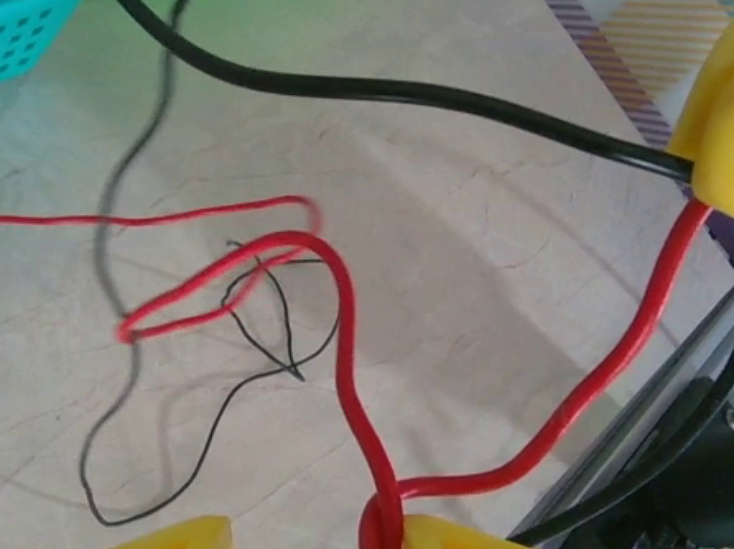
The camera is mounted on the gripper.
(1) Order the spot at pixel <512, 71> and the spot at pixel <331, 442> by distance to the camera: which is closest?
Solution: the spot at pixel <331, 442>
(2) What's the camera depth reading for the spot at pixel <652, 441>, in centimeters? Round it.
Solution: 42 cm
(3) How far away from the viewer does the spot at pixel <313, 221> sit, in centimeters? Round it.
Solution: 36 cm
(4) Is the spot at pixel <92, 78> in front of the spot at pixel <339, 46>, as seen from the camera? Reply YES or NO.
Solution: YES
